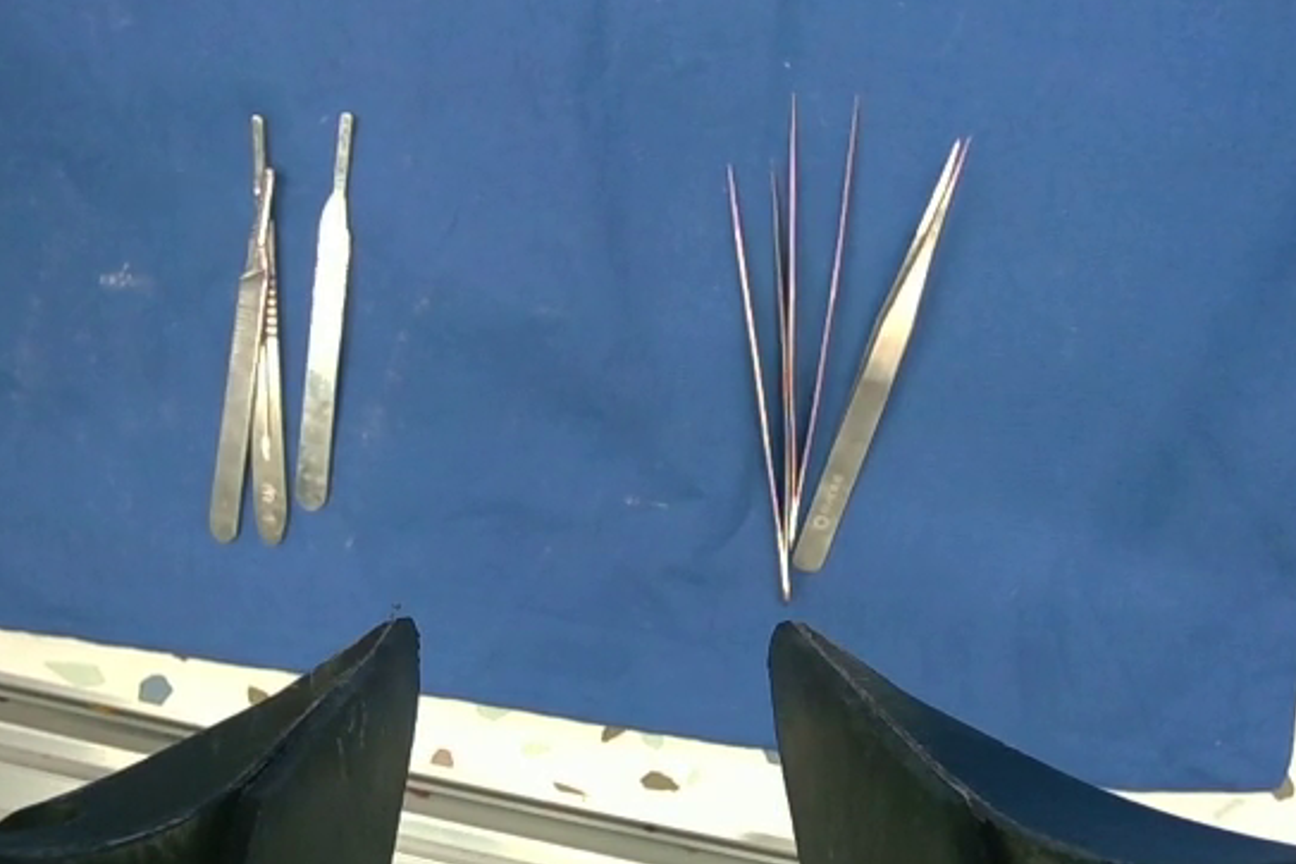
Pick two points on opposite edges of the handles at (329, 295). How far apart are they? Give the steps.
Physical size ~ 12.6 cm
Opposite edges: (310, 509), (346, 112)
Apparent size = sqrt((346 - 310)**2 + (509 - 112)**2) = 399 px
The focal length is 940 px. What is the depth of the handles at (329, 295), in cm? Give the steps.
Depth = focal length * physical size / apparent size = 940 * 12.6 / 399 = 29.7 cm
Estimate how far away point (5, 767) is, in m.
0.368
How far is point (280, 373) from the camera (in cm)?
30.5
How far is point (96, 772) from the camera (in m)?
0.363
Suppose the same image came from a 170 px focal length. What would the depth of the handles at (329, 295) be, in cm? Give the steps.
Depth = focal length * physical size / apparent size = 170 * 12.6 / 399 = 5.4 cm
